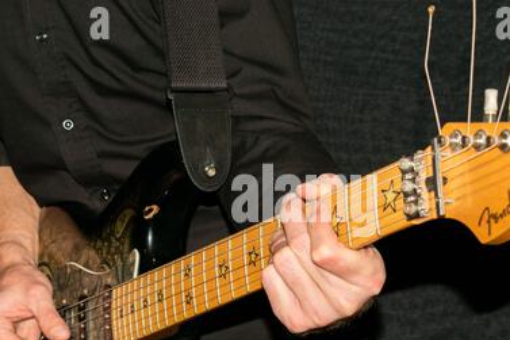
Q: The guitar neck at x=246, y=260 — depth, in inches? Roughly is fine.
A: 57 inches, roughly.
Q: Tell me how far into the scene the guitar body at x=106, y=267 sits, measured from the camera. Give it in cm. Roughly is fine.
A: I'd estimate 159 centimeters.
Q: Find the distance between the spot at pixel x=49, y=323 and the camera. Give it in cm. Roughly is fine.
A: I'd estimate 160 centimeters.
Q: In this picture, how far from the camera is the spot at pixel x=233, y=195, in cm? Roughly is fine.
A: The depth is 153 centimeters.
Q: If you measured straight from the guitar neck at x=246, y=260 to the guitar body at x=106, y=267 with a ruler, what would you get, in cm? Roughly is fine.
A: Around 21 centimeters.
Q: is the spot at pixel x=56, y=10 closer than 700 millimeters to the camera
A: No.
